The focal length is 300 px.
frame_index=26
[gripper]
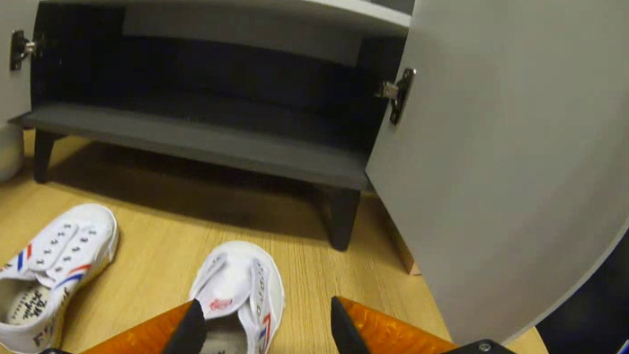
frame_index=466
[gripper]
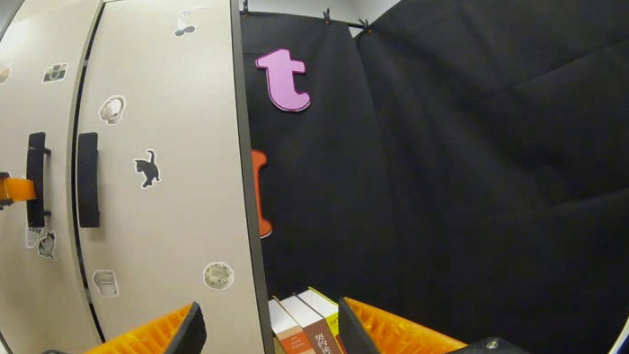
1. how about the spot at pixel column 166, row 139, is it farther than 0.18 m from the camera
yes
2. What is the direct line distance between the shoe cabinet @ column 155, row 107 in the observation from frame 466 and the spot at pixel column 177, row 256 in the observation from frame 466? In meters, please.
about 0.256 m
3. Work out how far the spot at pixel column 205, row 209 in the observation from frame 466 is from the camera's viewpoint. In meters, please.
about 0.381 m
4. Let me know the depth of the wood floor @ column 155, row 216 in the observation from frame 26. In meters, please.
about 0.308 m
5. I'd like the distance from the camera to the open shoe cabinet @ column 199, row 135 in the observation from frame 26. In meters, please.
about 0.297 m
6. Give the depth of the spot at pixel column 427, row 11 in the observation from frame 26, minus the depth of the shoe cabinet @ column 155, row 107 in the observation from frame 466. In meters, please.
-0.158 m
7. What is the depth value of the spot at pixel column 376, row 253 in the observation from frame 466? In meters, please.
about 0.909 m
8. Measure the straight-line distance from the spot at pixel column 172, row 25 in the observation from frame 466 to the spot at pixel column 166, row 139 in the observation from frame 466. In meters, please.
about 0.251 m
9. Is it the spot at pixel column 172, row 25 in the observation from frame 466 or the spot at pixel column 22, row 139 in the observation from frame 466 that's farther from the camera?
the spot at pixel column 172, row 25 in the observation from frame 466
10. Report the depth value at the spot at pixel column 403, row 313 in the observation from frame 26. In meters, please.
about 0.290 m
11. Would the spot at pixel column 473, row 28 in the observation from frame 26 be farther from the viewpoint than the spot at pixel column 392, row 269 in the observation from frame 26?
no
